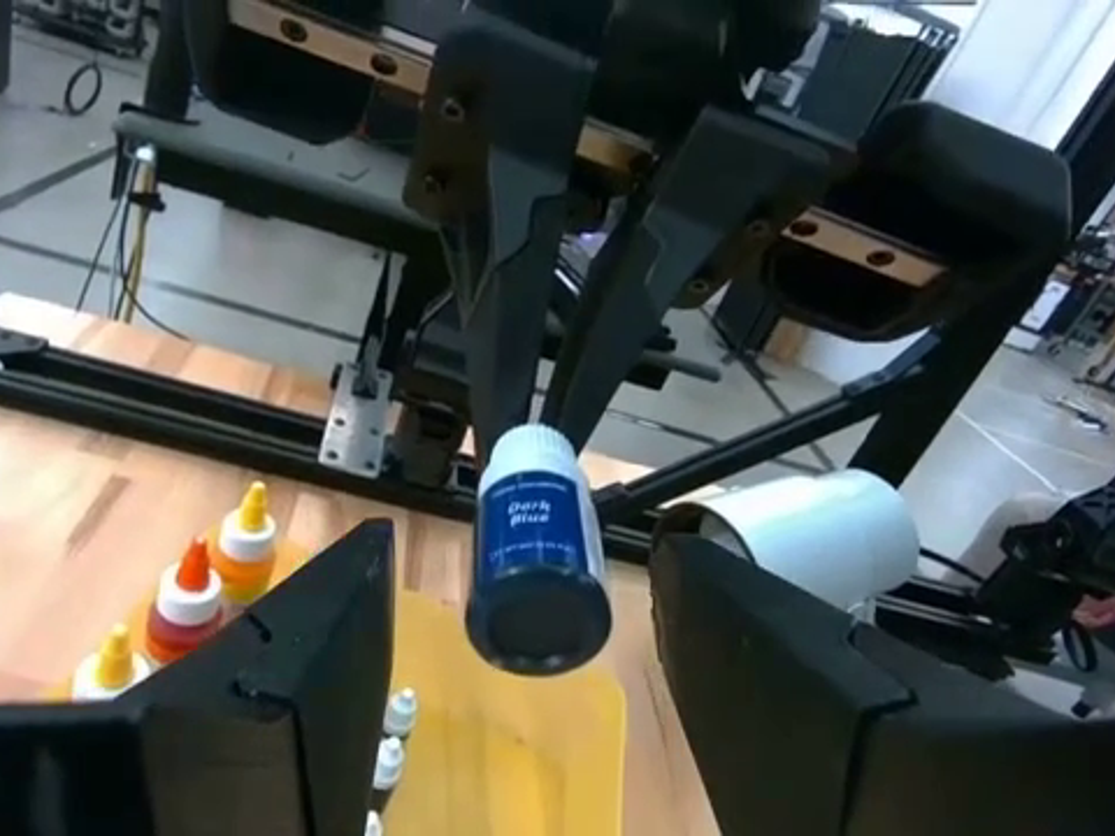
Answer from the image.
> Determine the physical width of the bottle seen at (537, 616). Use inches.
about 0.6 inches
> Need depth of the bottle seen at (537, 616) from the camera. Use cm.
about 9.3 centimetres
